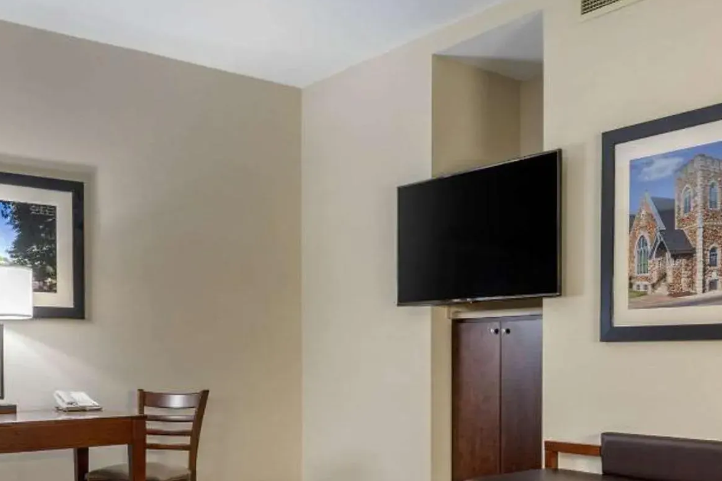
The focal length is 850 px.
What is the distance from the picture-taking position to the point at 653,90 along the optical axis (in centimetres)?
362

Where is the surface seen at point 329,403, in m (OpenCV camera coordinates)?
(-0.19, 1.02, 5.16)

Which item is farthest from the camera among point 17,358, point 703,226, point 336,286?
point 336,286

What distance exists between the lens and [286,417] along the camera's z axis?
17.3 feet

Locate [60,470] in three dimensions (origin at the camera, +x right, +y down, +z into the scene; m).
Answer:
(-1.59, 1.22, 4.36)

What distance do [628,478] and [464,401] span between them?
1.29 metres

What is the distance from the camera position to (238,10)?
14.7 ft

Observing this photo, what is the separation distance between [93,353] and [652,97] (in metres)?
3.04

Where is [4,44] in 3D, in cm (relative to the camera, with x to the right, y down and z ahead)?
(-180, -96, 451)

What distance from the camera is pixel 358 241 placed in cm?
509

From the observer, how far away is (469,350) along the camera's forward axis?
14.8ft

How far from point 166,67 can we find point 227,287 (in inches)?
51.0

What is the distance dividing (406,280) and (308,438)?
1.35 meters

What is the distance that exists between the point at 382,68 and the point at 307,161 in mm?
841

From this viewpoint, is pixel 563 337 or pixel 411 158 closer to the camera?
pixel 563 337

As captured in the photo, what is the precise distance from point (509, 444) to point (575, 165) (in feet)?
4.53

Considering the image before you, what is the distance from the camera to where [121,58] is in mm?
4919

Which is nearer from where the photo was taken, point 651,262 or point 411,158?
point 651,262

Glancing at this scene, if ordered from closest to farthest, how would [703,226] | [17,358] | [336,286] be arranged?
[703,226], [17,358], [336,286]

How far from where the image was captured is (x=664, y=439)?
3250mm

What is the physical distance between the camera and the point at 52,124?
4.63 m

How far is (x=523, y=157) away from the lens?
444 cm
